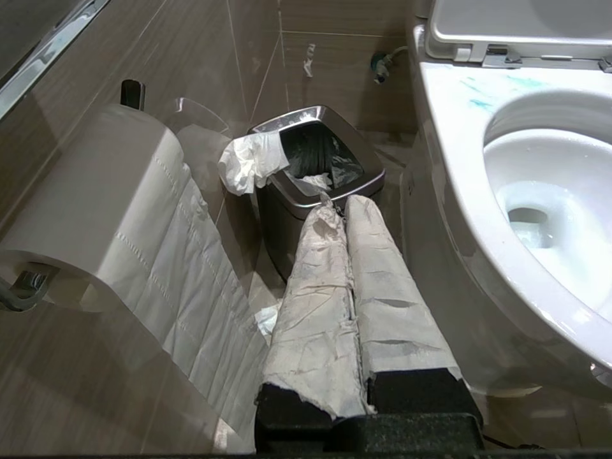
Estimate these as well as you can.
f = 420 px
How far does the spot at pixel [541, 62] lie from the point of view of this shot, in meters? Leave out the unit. 0.609
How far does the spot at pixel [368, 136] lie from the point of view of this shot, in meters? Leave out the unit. 1.175
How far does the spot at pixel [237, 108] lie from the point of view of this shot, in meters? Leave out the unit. 0.705
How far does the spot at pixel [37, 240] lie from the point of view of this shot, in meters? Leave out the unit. 0.182
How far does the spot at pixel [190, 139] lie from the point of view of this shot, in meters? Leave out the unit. 0.518
